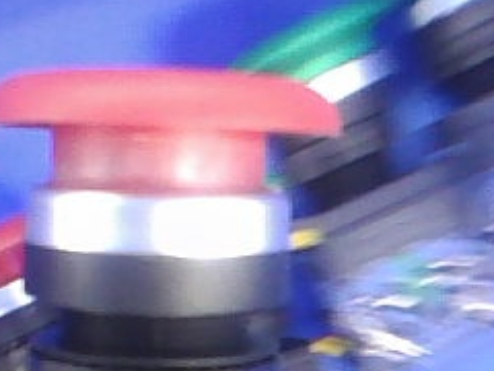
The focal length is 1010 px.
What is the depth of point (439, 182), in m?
0.244
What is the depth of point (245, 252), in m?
0.105
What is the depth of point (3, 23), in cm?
24.2
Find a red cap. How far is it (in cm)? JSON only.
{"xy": [134, 128], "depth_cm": 10.2}
